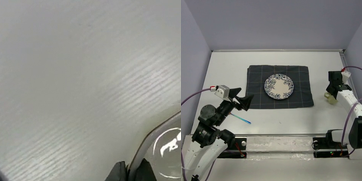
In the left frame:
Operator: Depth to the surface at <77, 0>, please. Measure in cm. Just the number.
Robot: 27.7
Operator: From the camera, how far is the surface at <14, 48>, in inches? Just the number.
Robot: 11.0
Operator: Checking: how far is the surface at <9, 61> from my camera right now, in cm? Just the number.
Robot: 28.0
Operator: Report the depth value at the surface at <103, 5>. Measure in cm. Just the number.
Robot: 27.3
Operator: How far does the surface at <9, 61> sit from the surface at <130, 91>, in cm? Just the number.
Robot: 10.7
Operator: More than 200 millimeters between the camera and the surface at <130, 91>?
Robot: yes
